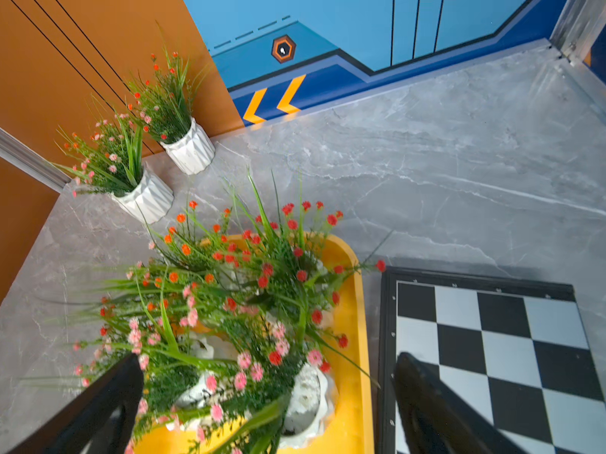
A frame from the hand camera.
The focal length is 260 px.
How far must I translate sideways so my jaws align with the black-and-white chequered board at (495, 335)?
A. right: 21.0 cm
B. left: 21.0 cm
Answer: A
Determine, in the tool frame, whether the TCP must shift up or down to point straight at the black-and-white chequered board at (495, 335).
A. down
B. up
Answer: A
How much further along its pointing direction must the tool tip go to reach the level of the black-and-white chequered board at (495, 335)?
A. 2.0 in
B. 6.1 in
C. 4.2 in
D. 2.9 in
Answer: C
